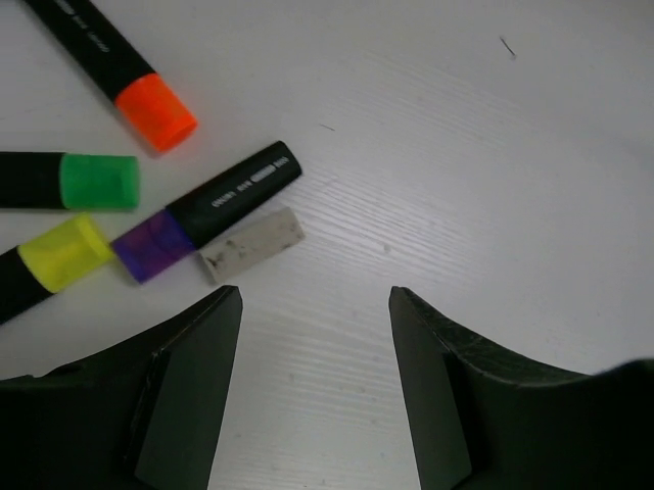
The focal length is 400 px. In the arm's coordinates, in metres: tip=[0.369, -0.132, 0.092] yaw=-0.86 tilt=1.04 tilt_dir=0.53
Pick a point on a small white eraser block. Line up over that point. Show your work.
Small white eraser block: pixel (230, 255)
Spot straight below the gripper: (278, 297)
Gap right in the image ≈ -0.028 m
Gap up in the image ≈ 0.021 m
Image right, in the arm's axes = (cos(yaw), sin(yaw)) = (cos(-0.86), sin(-0.86)) = (0.652, -0.758)
Image up, in the arm's axes = (-sin(yaw), cos(yaw)) = (0.758, 0.652)
Move = gap right × image right + gap up × image up = -0.028 × (0.652, -0.758) + 0.021 × (0.758, 0.652) = (-0.002, 0.035) m
New position = tip + move = (0.369, -0.132) + (-0.002, 0.035) = (0.367, -0.097) m
Length of the move = √((-0.002)² + 0.035²) = 0.035 m
Lined up to begin with (within 0.02 m)? 0.035 ≥ 0.02, so no
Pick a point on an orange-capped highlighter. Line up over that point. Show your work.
Orange-capped highlighter: pixel (119, 70)
Spot straight below the gripper: (278, 297)
Gap right in the image ≈ -0.084 m
Gap up in the image ≈ 0.112 m
Image right, in the arm's axes = (cos(yaw), sin(yaw)) = (cos(-0.86), sin(-0.86)) = (0.652, -0.758)
Image up, in the arm's axes = (-sin(yaw), cos(yaw)) = (0.758, 0.652)
Move = gap right × image right + gap up × image up = -0.084 × (0.652, -0.758) + 0.112 × (0.758, 0.652) = (0.030, 0.137) m
New position = tip + move = (0.369, -0.132) + (0.030, 0.137) = (0.399, 0.005) m
Length of the move = √(0.030² + 0.137²) = 0.140 m
Lined up to begin with (within 0.02 m)? 0.140 ≥ 0.02, so no
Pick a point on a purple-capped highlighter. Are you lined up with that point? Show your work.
Purple-capped highlighter: pixel (202, 213)
Spot straight below the gripper: (278, 297)
Gap right in the image ≈ -0.042 m
Gap up in the image ≈ 0.042 m
Image right, in the arm's axes = (cos(yaw), sin(yaw)) = (cos(-0.86), sin(-0.86)) = (0.652, -0.758)
Image up, in the arm's axes = (-sin(yaw), cos(yaw)) = (0.758, 0.652)
Move = gap right × image right + gap up × image up = -0.042 × (0.652, -0.758) + 0.042 × (0.758, 0.652) = (0.004, 0.059) m
New position = tip + move = (0.369, -0.132) + (0.004, 0.059) = (0.373, -0.073) m
Length of the move = √(0.004² + 0.059²) = 0.059 m
Lined up (within 0.02 m)? 0.059 ≥ 0.02, so no
